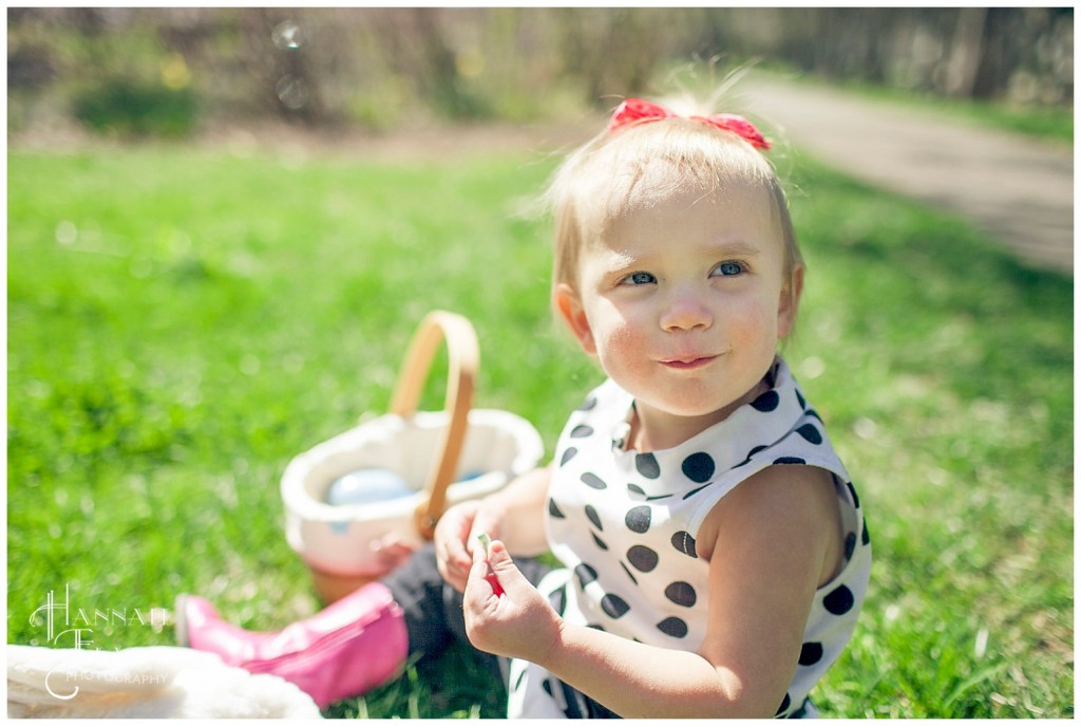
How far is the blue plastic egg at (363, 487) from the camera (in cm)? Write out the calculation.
Edge pixels: (325, 498), (412, 489)
Physical size ≈ 6.8 cm
Apparent size = √((412 − 325)² + (498 − 489)²) = 87 px
Focal length ≈ 1260 px
Distance = focal length × physical size ÷ apparent size = 1260 × 6.8 ÷ 87 = 98.5 cm
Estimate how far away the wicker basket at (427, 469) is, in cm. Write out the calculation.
Edge pixels: (315, 587), (537, 429)
Physical size ≈ 19.9 cm
Apparent size = √((537 − 315)² + (587 − 429)²) = 272 px
Distance = focal length × physical size ÷ apparent size = 1260 × 19.9 ÷ 272 = 92.2 cm
